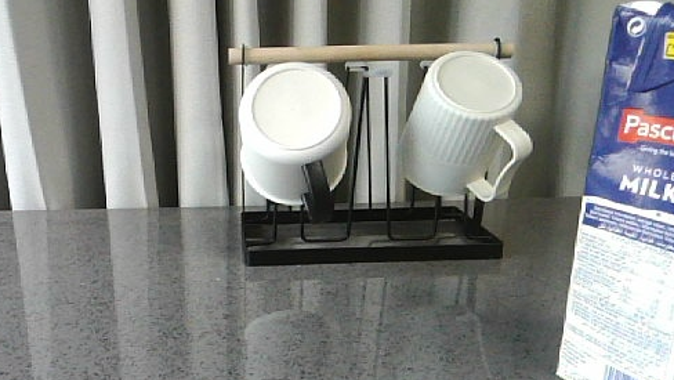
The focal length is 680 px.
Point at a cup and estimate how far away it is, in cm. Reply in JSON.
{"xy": [459, 127], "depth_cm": 52.7}
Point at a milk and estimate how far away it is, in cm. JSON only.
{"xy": [634, 350], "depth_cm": 34.6}
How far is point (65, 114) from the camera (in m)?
0.76
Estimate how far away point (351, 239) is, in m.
0.64
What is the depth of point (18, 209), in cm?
77.8
